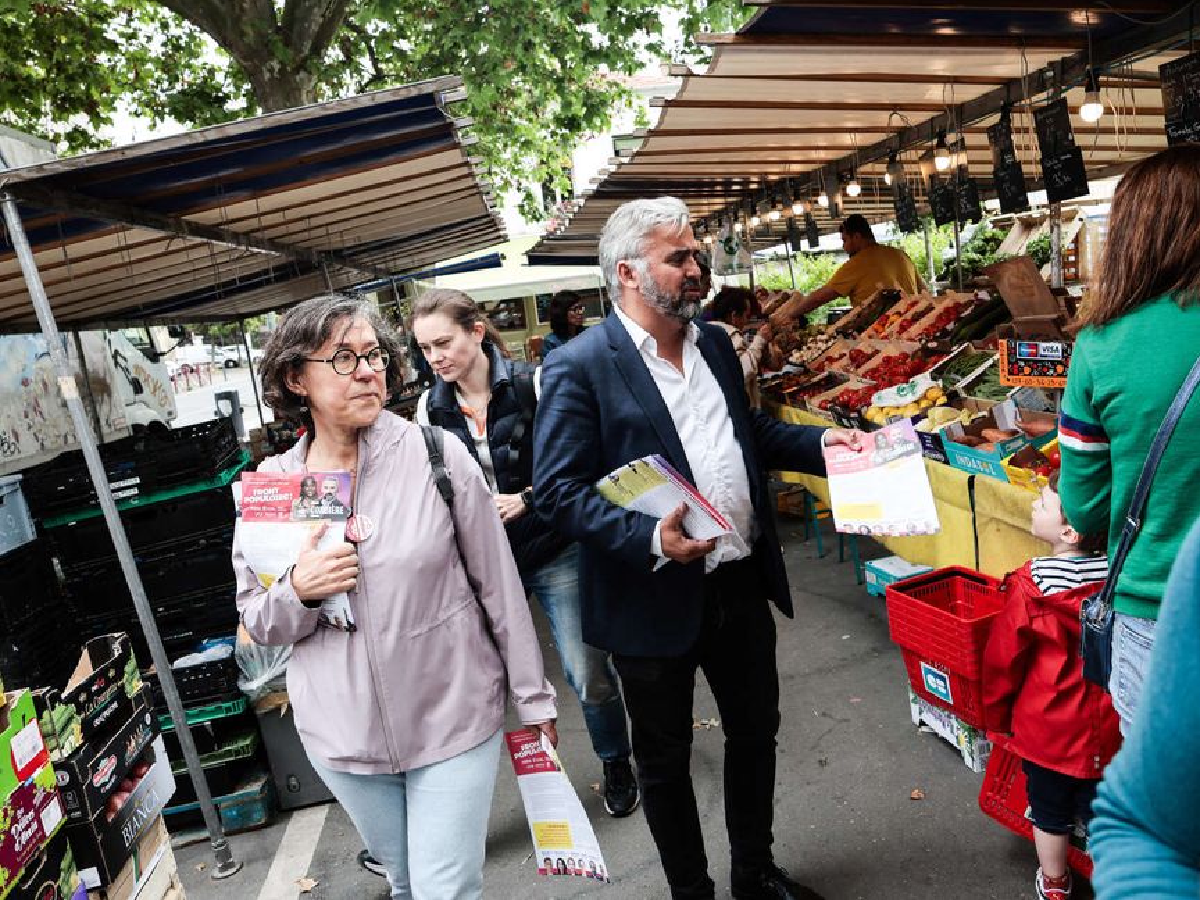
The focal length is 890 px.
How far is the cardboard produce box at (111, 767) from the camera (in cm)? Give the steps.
Endpoints: (63, 802), (158, 724)
Physical size ≈ 34.4 cm
Size in the image = √((158 - 63)² + (802 - 724)²) = 123 px
Distance = focal length × physical size / size in the image = 890 × 34.4 / 123 = 248.9 cm
